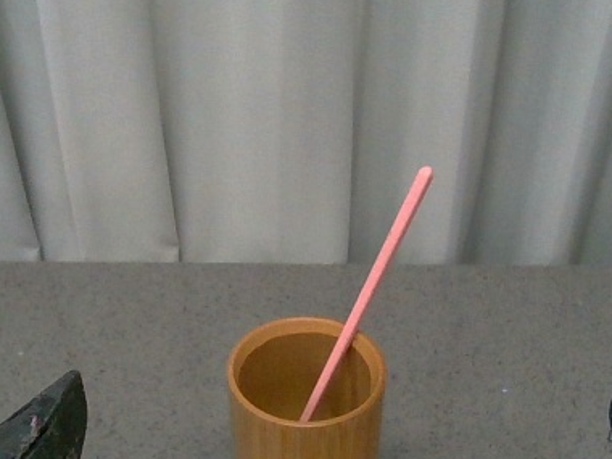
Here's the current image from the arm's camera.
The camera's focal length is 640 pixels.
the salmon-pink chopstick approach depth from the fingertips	21.8 cm
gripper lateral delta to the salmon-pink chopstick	right by 6.1 cm
